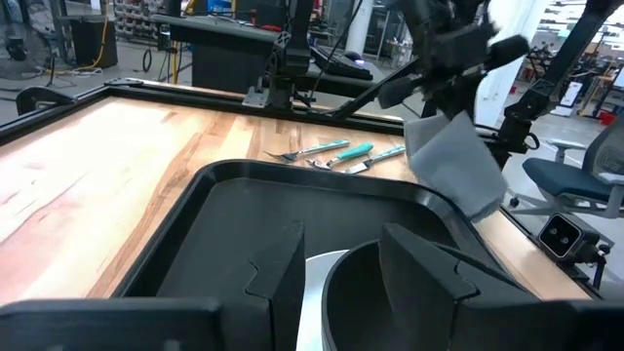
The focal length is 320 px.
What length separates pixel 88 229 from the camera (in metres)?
0.314

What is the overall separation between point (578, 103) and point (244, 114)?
194.94 inches

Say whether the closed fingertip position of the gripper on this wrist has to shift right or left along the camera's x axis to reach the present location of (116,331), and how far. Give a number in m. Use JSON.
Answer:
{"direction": "left", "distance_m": 0.033}

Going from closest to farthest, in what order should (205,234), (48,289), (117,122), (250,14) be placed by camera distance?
(48,289)
(205,234)
(117,122)
(250,14)

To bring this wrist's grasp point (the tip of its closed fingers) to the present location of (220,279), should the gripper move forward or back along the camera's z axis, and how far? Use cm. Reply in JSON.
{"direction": "forward", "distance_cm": 17.9}

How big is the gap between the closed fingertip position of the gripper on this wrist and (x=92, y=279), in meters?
0.262

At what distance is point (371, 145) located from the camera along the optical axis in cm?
64.1

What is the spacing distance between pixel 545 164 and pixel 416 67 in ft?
6.384

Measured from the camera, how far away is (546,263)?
0.391 m

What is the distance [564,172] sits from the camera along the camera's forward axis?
1.835m

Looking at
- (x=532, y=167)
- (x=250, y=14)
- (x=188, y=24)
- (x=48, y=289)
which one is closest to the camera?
(x=48, y=289)

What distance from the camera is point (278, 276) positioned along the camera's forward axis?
0.218 feet

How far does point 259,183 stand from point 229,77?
1.134 metres

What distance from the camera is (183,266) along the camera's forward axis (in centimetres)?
29.3

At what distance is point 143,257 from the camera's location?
10.40 inches

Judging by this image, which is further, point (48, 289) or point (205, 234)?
point (205, 234)

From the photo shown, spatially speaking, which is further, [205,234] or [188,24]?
[188,24]

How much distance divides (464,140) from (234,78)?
4.005 feet

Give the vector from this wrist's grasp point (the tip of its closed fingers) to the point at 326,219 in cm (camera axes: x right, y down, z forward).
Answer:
(0.4, 3.4, 28.6)

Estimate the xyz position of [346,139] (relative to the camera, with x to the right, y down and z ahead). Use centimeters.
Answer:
(6.9, -8.1, 68.1)

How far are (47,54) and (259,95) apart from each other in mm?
3926

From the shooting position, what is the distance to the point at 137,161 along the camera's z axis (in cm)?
44.9

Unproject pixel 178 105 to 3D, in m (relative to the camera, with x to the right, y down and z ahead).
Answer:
(-0.296, -0.156, 0.686)

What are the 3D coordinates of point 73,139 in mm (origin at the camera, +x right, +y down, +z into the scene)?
(-366, -57, 474)

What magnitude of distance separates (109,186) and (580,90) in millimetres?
5227

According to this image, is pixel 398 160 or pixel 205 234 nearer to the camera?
pixel 205 234

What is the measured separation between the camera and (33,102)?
0.538m
